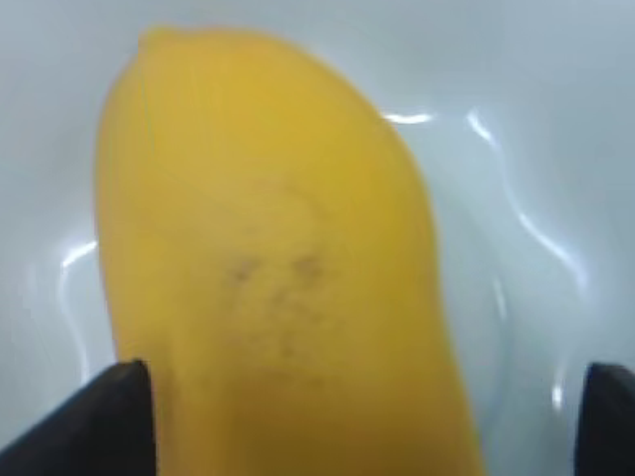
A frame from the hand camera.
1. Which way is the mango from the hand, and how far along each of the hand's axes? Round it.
2 cm left, 2 cm up and 3 cm forward
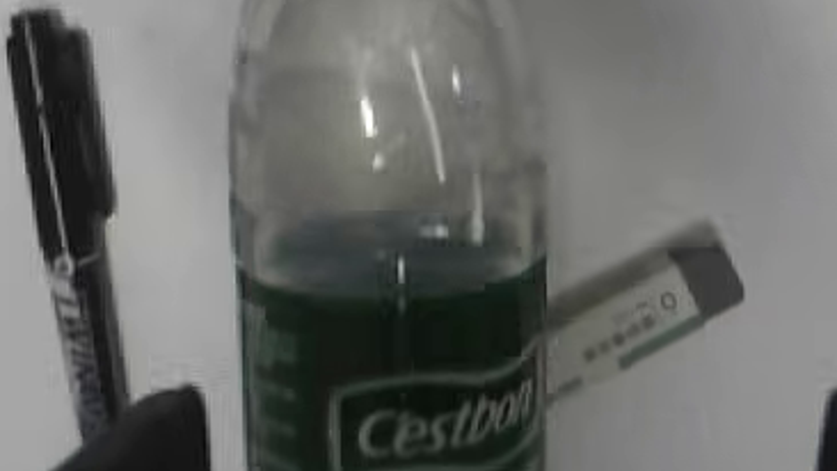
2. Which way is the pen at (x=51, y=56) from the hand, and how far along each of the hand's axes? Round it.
9 cm left, 1 cm up and 11 cm forward
